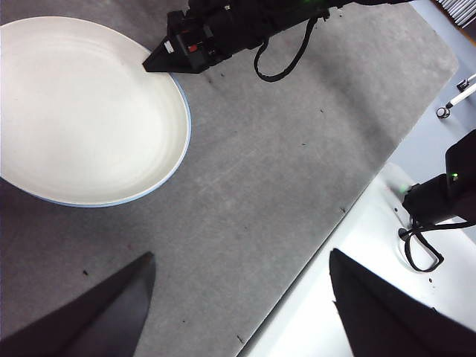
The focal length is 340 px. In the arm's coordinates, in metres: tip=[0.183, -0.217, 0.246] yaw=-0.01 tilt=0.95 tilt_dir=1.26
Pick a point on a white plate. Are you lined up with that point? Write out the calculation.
White plate: pixel (82, 111)
Where the gripper would land if it went straight down: (152, 331)
Error right in the image: about -0.097 m
Error up in the image: about 0.187 m
Image right, in the arm's axes = (cos(yaw), sin(yaw)) = (cos(-0.01), sin(-0.01)) = (1.000, -0.010)
Image up, in the arm's axes = (-sin(yaw), cos(yaw)) = (0.010, 1.000)
Move = error right * image right + error up * image up = -0.097 * (1.000, -0.010) + 0.187 * (0.010, 1.000) = (-0.095, 0.188) m
Goal = tip + move = (0.183, -0.217) + (-0.095, 0.188) = (0.088, -0.029) m
Distance to move = sqrt((-0.095)^2 + 0.188^2) = 0.211 m
Lined up (within 0.02 m)? 0.211 >= 0.02, so no
